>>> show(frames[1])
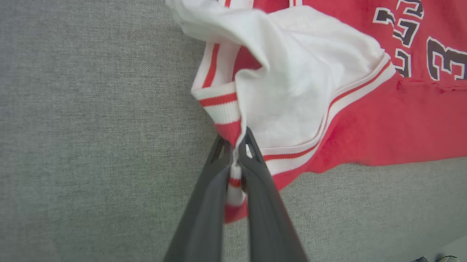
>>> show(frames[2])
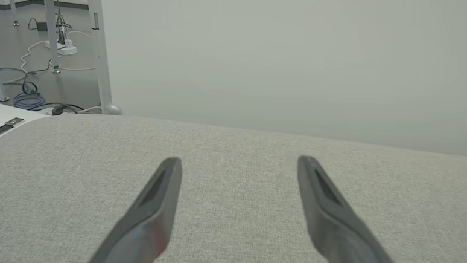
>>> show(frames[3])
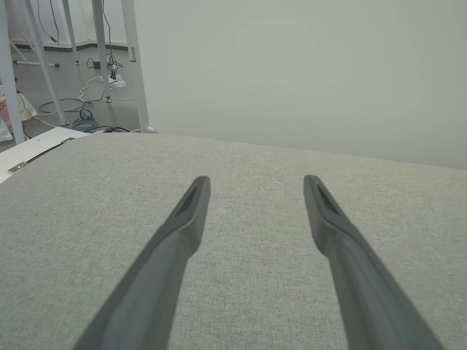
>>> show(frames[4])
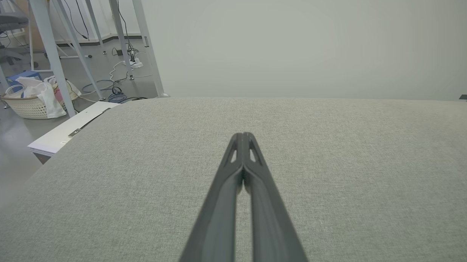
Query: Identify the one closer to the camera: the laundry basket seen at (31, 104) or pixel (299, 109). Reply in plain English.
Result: Pixel (299, 109), by the look of it.
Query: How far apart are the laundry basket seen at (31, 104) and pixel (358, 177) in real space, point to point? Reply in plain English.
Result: Estimated: 1.546 m.
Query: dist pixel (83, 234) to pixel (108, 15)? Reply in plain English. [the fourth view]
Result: Looks like 3.325 m.
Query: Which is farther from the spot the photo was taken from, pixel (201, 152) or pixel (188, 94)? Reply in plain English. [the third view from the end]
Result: Pixel (188, 94) is further.
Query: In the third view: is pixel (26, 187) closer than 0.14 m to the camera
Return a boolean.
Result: false
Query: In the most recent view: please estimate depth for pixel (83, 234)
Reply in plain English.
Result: Somewhere near 0.205 m.
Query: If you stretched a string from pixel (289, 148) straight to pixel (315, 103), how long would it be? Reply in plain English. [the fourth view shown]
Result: I'd say 0.190 m.
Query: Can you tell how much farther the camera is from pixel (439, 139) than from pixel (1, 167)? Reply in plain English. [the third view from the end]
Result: Looks like 0.363 m.
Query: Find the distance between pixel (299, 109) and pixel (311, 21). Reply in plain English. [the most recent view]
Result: Estimated: 0.324 m.
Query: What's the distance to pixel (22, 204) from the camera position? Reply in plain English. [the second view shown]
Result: Pixel (22, 204) sits about 0.282 m away.
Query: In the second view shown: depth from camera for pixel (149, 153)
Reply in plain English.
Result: Roughly 0.374 m from the viewpoint.
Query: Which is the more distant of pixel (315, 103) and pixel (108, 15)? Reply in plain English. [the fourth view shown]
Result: Pixel (108, 15), by depth.
